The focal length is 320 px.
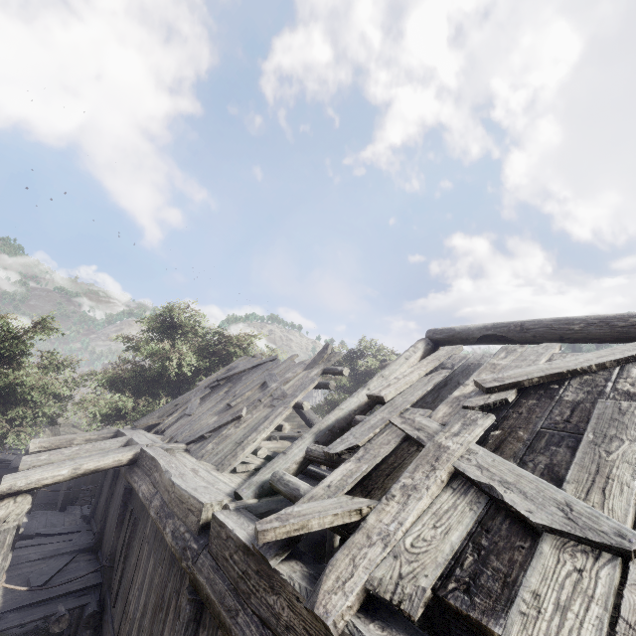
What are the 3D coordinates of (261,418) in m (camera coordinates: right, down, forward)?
(-1.36, 2.45, 7.73)

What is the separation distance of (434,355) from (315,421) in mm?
8088

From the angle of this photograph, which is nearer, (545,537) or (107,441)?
(545,537)

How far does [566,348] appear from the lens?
39.2 meters

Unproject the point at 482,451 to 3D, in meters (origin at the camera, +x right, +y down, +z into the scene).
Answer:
(1.55, 1.26, 3.00)

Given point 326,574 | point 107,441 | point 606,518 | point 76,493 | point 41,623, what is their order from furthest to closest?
point 76,493
point 41,623
point 107,441
point 326,574
point 606,518

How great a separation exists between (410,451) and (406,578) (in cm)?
146

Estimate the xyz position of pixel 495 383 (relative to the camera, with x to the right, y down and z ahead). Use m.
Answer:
(2.21, 0.81, 3.96)

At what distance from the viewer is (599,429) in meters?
2.74

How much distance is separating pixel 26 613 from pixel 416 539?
876 cm

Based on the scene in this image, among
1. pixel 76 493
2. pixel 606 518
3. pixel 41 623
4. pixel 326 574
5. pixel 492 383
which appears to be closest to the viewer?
pixel 606 518

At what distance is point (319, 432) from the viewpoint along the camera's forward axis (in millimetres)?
5230

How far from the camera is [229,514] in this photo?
3.86 meters

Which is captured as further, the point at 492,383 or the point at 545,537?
the point at 492,383

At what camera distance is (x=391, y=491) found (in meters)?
2.92

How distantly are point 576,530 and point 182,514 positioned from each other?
4.74 metres

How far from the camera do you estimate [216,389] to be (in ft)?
39.1

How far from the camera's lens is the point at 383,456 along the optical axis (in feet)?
11.6

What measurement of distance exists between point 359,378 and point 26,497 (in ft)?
83.5

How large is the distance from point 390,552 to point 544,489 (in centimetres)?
124

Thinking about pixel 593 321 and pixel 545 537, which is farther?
pixel 593 321

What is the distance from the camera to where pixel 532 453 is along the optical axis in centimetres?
288

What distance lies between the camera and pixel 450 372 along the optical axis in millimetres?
5191
